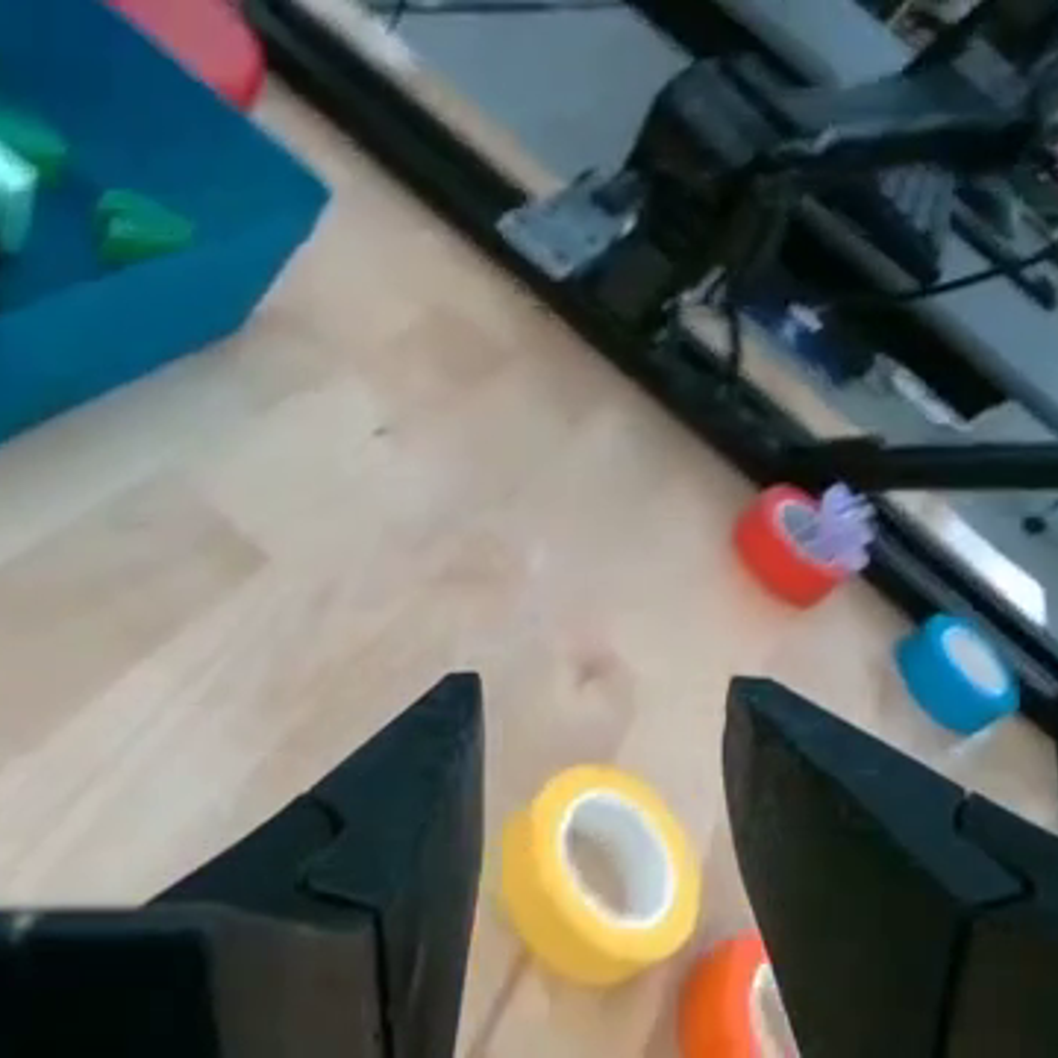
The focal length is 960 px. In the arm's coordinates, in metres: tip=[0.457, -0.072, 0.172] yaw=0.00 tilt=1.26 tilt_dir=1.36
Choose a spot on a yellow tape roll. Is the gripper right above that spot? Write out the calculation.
Yellow tape roll: at (598, 853)
Where the gripper would land: below the image
Offset right in the image ≈ 0.127 m
Offset up in the image ≈ 0.100 m
Image right, in the arm's axes = (cos(yaw), sin(yaw)) = (cos(0.00), sin(0.00)) = (1.000, 0.000)
Image up, in the arm's axes = (-sin(yaw), cos(yaw)) = (0.000, 1.000)
Move = offset right * image right + offset up * image up = 0.127 * (1.000, 0.000) + 0.100 * (0.000, 1.000) = (0.127, 0.100) m
New position = tip + move = (0.457, -0.072) + (0.127, 0.100) = (0.584, 0.028) m
Distance to move = sqrt(0.127^2 + 0.100^2) = 0.162 m
Lined up (within 0.02 m)? 0.162 >= 0.02, so no
